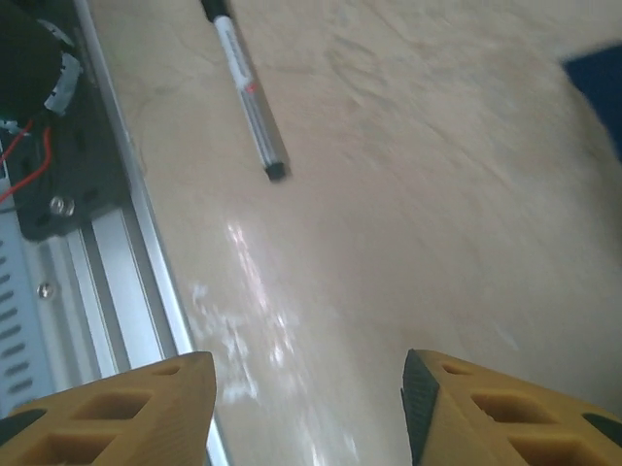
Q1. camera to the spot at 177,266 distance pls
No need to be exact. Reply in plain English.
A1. Maybe 208 mm.

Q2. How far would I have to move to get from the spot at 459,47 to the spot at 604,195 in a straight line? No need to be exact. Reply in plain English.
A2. Looks like 96 mm.

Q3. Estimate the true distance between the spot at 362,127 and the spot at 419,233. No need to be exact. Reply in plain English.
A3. About 61 mm, straight-line.

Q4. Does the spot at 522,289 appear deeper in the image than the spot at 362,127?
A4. No.

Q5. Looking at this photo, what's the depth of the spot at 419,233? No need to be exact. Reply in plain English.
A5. 181 mm from the camera.

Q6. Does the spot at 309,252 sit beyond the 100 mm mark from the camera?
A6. Yes.

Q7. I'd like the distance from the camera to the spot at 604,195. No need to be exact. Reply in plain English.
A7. Its depth is about 165 mm.

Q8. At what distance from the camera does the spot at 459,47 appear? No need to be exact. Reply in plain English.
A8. I'd say 188 mm.

